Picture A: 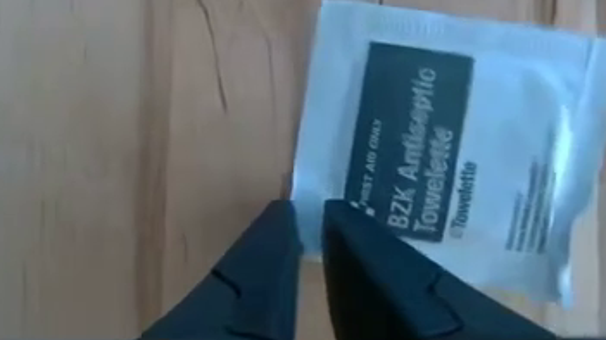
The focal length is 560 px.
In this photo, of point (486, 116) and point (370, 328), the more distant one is point (486, 116).
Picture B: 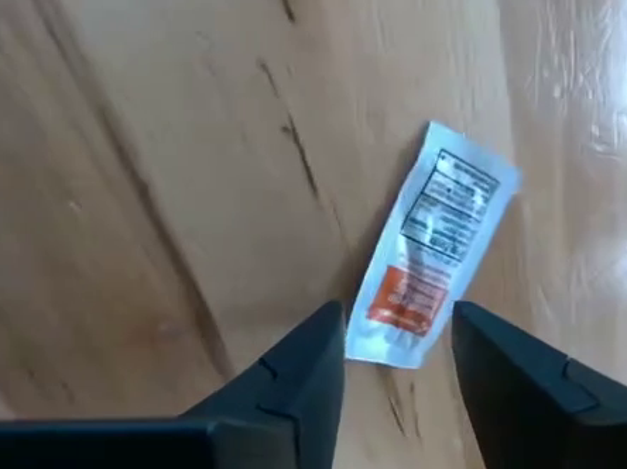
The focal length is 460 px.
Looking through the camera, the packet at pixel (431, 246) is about 12 cm away.
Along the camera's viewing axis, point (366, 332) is 12 cm out.
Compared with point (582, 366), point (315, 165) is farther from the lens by 4 cm.
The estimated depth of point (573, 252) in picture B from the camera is 14 cm.
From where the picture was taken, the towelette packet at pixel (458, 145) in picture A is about 10 cm away.
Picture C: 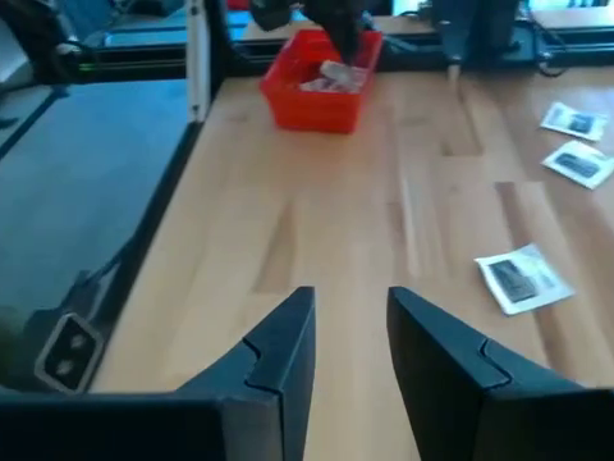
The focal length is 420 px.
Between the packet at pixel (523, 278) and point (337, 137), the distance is 24 cm.
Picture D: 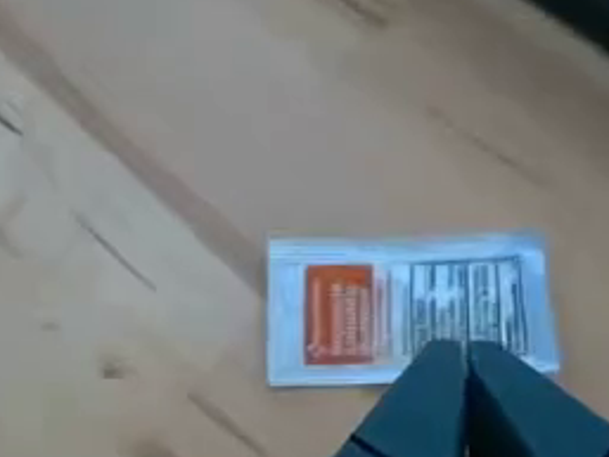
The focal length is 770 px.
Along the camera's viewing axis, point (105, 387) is 17 cm out.
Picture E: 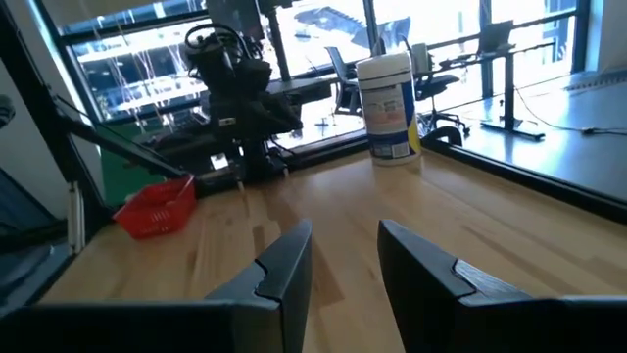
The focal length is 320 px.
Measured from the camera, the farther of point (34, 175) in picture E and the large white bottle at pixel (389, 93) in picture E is point (34, 175) in picture E.
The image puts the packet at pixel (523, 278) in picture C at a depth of 32 cm.
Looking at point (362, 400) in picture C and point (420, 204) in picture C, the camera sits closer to point (362, 400) in picture C.
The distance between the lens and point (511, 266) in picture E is 34 cm.
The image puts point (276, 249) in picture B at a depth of 11 cm.
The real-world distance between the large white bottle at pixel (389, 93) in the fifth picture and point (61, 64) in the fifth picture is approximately 332 cm.
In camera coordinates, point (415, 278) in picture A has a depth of 7 cm.
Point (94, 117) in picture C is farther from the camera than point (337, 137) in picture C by 148 cm.
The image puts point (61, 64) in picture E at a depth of 276 cm.
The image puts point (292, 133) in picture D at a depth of 18 cm.
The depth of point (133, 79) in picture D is 20 cm.
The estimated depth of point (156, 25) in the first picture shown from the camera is 10 cm.
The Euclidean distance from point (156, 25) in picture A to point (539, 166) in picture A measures 8 cm.
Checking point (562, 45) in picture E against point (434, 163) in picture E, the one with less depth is point (434, 163) in picture E.
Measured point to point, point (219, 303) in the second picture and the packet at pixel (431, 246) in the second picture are 6 cm apart.
